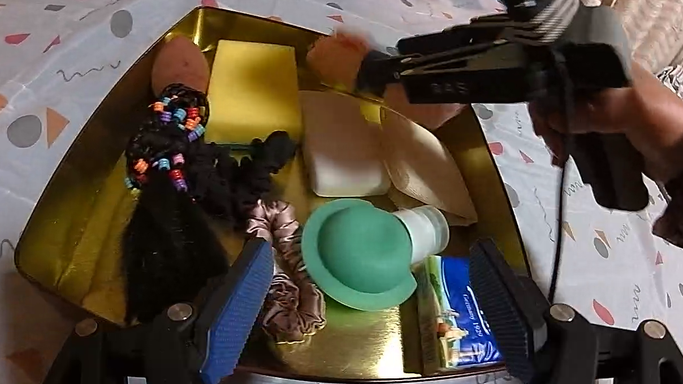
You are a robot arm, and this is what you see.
Would shoving the brown egg-shaped sponge near (181, 63) leftward bring it closer to the middle of the picture?
(a) yes
(b) no
(b)
If this photo were flipped top to bottom, would the green cap near (354, 246) appear to the right or left of the brown egg-shaped sponge near (181, 63)?
(a) left
(b) right
(b)
